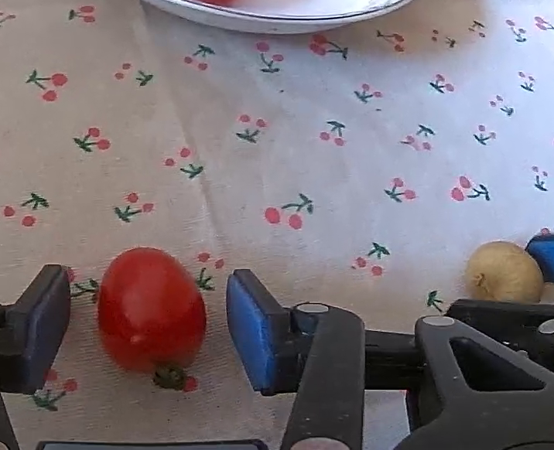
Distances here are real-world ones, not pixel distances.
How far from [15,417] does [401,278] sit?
13.3 cm

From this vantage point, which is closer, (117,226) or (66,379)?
(66,379)

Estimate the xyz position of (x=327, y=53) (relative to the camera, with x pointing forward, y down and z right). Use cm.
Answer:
(25.0, -7.5, 2.4)

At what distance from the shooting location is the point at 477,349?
0.314 feet

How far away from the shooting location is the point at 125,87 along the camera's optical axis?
212 mm

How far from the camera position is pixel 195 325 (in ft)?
0.471

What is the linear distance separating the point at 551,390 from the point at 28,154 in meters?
0.173

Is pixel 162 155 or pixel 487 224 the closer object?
pixel 162 155

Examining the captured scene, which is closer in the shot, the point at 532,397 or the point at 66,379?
the point at 532,397

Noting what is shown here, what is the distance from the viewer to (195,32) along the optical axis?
23.6 cm

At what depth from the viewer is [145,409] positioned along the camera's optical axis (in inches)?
6.17

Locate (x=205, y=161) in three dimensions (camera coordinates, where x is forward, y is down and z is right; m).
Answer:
(0.205, -0.023, -0.025)

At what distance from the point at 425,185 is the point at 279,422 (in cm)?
11.1

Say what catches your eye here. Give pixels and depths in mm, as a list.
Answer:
- red tomato [150,315]: 137 mm

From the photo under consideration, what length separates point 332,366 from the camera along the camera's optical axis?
0.088 meters

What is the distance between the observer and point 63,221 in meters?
0.177

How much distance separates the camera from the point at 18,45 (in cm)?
20.7
